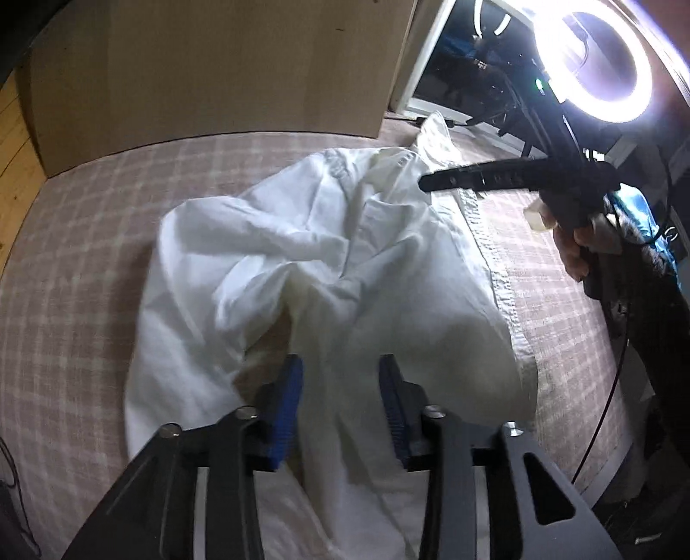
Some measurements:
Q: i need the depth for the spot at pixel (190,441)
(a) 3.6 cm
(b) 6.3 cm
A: (b)
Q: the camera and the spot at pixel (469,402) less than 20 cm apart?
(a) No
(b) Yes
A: (b)
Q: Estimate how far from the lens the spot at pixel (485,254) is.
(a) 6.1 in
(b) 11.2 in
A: (b)
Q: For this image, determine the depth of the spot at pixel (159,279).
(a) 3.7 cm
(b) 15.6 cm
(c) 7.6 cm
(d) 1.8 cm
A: (b)
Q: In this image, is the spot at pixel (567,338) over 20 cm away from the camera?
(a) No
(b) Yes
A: (b)
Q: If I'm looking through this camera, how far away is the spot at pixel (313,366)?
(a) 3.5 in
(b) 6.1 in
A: (b)
